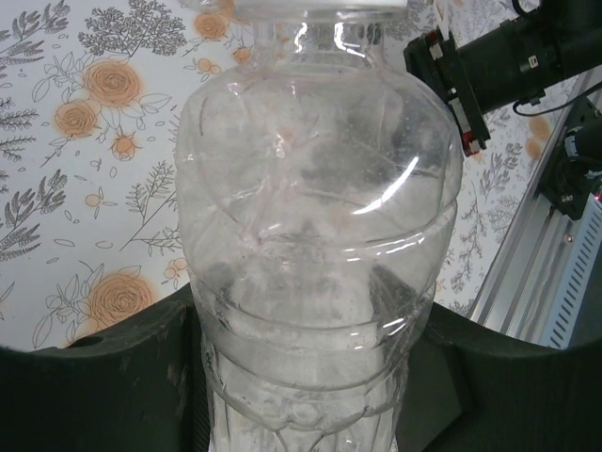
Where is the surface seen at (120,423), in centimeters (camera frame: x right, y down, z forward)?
(-3.0, 3.3, 6.1)

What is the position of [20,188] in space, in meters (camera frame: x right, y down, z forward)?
(-0.191, -0.026, 0.251)

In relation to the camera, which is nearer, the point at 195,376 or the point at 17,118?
the point at 195,376

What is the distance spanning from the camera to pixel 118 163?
10.96 inches

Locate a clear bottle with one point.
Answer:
(310, 208)

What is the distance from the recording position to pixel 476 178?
417mm

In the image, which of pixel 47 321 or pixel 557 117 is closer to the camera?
pixel 47 321

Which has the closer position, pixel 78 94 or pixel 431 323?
pixel 431 323

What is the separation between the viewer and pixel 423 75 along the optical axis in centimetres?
27.5

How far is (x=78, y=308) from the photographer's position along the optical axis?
24.8 cm

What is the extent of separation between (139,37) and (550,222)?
0.494m

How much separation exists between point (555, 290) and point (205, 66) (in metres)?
0.451

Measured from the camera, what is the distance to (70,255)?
0.829ft

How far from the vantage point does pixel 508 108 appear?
471 millimetres

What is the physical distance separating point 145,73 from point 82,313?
0.194 meters

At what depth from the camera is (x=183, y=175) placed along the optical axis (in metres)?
0.286

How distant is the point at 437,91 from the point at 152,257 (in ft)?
0.813

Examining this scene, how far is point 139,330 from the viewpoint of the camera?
0.264 ft
